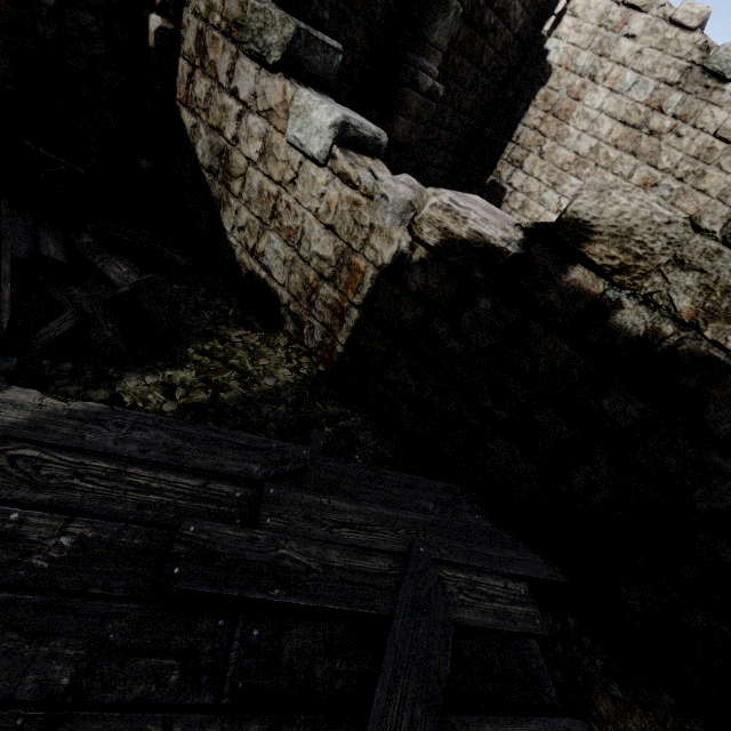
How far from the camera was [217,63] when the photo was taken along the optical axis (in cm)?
425

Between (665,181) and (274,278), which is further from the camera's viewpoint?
(665,181)

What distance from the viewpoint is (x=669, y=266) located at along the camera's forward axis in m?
2.26

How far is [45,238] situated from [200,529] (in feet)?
12.1

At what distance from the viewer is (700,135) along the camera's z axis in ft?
27.5

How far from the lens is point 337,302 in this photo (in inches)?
156

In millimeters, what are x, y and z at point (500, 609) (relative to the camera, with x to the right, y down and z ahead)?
(938, 1690, 2533)

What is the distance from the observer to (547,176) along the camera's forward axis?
10.4 meters

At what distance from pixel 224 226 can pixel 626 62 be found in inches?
420

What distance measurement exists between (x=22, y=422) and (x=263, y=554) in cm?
171

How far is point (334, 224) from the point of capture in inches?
147

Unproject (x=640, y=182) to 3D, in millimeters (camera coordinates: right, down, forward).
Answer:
(6893, -4600, 9172)

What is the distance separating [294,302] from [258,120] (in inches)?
79.2

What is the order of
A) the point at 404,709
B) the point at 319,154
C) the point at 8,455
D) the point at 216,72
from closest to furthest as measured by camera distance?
the point at 404,709 < the point at 8,455 < the point at 319,154 < the point at 216,72

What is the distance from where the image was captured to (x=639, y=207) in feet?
7.36

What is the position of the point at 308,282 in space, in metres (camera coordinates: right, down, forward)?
(-0.64, -0.94, 4.13)

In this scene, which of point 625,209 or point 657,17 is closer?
point 625,209

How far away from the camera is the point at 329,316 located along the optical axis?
409cm

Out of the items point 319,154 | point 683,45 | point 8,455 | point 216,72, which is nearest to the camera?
point 8,455

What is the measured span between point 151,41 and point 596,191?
5357mm

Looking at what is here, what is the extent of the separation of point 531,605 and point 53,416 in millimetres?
3553

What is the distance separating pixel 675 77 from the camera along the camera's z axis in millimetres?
8406
